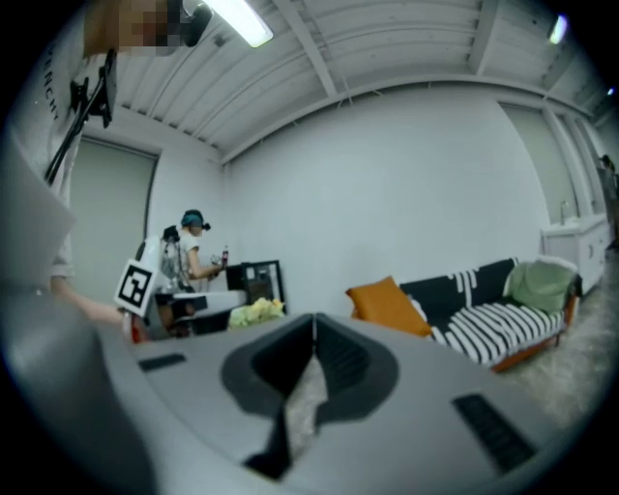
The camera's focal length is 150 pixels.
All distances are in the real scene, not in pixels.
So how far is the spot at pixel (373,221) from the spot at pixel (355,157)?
68 cm.

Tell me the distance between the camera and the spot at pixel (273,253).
164 cm.

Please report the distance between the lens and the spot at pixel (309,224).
147 cm.

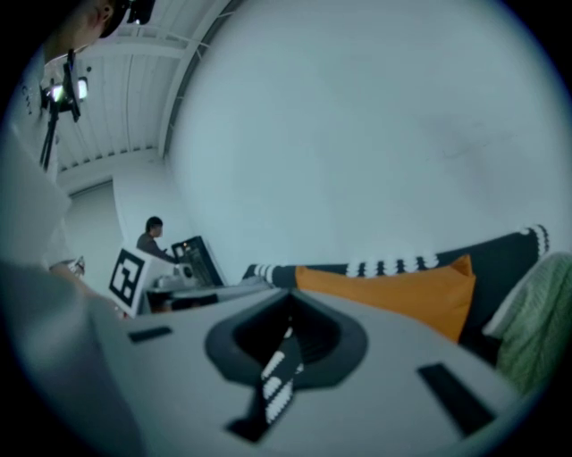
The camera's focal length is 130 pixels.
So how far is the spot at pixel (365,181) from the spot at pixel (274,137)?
42 cm.

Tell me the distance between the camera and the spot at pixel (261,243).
81 cm.

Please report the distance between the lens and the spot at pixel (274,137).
53 cm.

